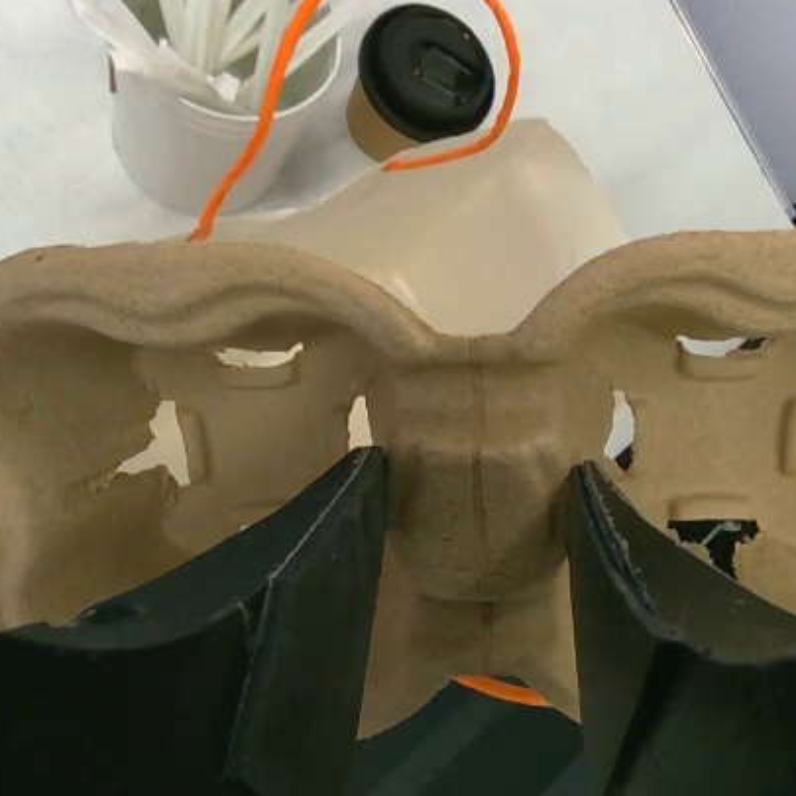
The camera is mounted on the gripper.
<question>Shifting the gripper to the camera's left: is that moving closer to the white cup?</question>
<answer>yes</answer>
<question>If the robot exchanged the positions of the black lid and the white cup, would the white cup appear on the left or right of the black lid?</question>
<answer>right</answer>
<question>If I crop the image to keep only what lies right of the gripper, will the black lid still be in the crop?</question>
<answer>no</answer>
